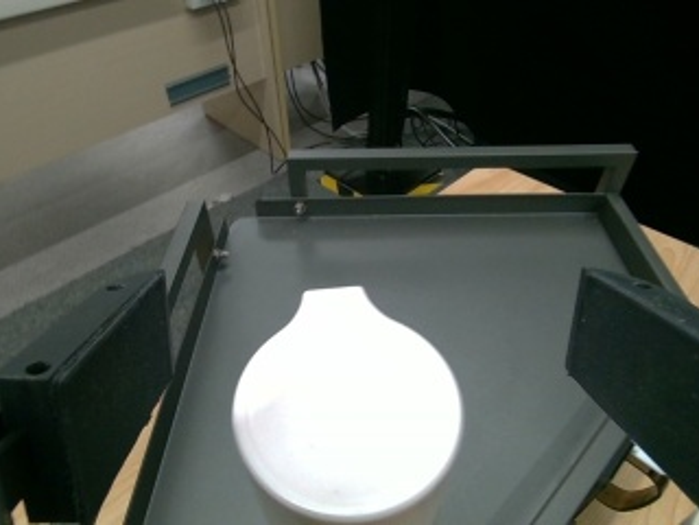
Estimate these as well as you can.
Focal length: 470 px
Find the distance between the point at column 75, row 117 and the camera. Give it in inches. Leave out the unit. 49.6
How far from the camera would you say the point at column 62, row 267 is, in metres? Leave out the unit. 1.484
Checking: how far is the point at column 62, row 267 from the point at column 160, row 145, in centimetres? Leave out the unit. 78.3
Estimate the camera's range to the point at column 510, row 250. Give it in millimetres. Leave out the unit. 355
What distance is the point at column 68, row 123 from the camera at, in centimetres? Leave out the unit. 125.7
